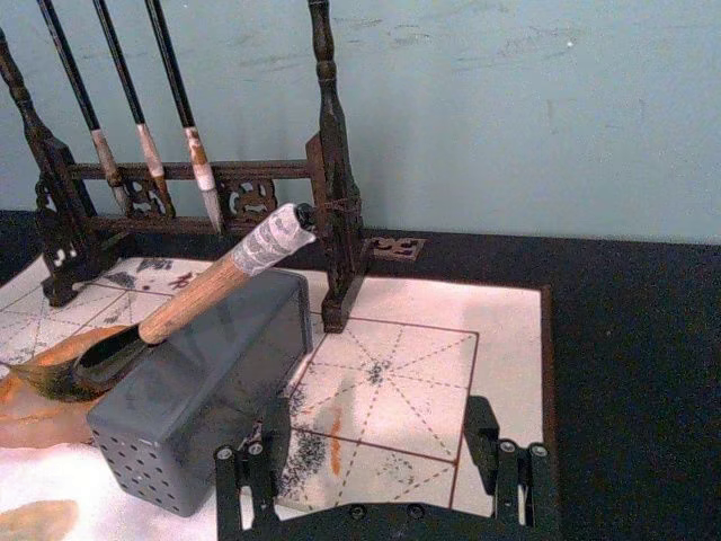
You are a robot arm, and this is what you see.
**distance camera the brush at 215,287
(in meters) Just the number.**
0.202

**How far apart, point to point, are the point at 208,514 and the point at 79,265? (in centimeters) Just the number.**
28.6

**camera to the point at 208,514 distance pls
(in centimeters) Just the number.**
20.8

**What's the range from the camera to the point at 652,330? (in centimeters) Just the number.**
28.0

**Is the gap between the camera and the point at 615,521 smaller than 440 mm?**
Yes.

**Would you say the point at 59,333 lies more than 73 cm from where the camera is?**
No.

